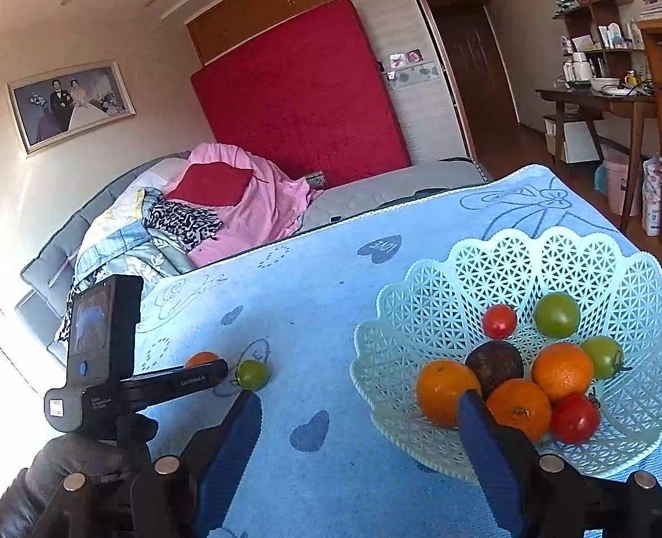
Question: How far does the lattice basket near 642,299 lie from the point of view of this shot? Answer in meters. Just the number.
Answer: 0.162

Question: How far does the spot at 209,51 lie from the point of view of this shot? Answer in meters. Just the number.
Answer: 3.172

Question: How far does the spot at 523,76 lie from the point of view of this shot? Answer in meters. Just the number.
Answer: 3.527

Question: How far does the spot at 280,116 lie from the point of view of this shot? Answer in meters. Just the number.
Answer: 3.064

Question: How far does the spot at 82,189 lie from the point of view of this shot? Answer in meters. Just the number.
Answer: 1.839

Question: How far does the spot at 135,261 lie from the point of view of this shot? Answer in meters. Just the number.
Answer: 1.115

